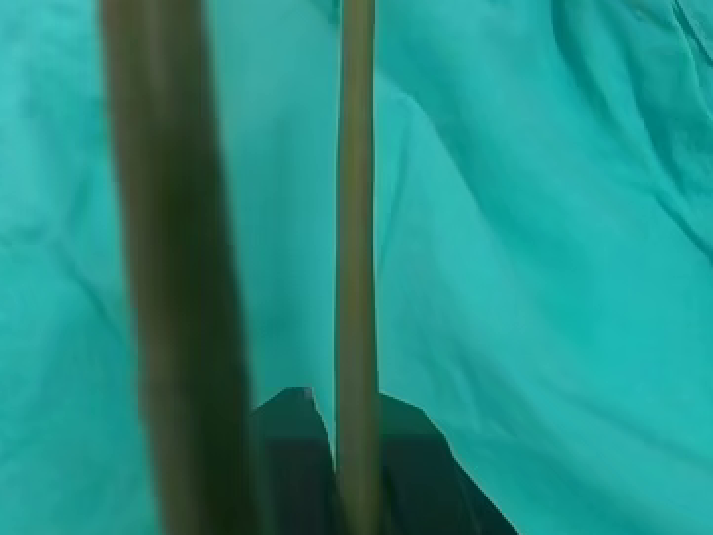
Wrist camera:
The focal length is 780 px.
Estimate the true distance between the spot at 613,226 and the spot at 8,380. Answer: Roughly 137 millimetres.
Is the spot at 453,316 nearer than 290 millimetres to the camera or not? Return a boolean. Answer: True
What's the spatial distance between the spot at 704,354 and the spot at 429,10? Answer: Roughly 100 millimetres.
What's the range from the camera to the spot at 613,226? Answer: Roughly 176 millimetres.
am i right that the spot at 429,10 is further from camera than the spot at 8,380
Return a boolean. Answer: True
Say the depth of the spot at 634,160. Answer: Roughly 182 millimetres.
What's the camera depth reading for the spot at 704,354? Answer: Roughly 164 millimetres.
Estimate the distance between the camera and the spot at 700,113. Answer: Roughly 184 millimetres.
